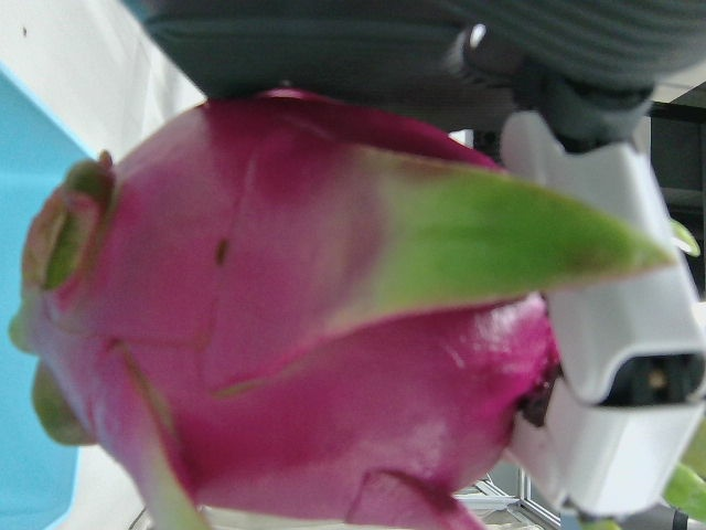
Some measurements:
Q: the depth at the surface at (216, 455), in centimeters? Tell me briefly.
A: The surface at (216, 455) sits 8.5 centimeters from the camera.
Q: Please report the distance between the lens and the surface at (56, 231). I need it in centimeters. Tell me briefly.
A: The range from the camera to the surface at (56, 231) is 8.8 centimeters.
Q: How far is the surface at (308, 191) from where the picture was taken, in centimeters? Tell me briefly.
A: From the lens, the surface at (308, 191) is about 7.7 centimeters away.
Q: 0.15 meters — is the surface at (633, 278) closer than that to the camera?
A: yep
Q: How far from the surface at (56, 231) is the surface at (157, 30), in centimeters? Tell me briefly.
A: Taking depth into account, the surface at (157, 30) and the surface at (56, 231) are 3.8 centimeters apart.
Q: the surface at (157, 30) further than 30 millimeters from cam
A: yep
